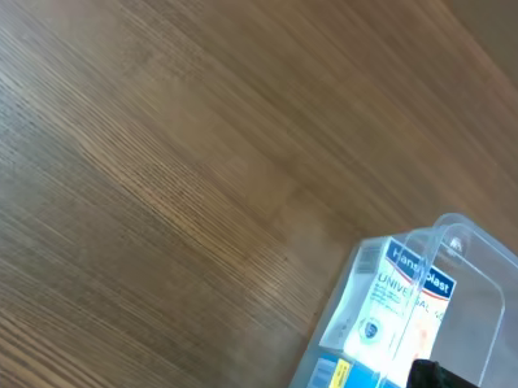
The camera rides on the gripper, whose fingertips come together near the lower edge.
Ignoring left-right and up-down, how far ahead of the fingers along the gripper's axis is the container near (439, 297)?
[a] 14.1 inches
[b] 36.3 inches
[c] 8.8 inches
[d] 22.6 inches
c

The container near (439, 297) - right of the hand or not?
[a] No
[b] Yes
b

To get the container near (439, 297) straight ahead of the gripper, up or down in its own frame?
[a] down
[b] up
a

